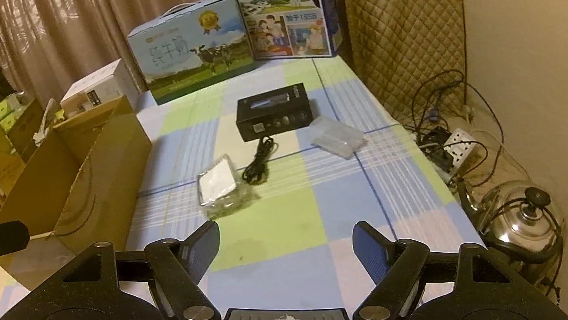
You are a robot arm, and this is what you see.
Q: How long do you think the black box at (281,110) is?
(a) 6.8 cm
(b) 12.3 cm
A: (b)
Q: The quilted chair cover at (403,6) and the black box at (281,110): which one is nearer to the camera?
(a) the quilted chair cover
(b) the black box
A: (b)
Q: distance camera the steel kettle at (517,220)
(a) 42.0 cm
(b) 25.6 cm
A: (a)
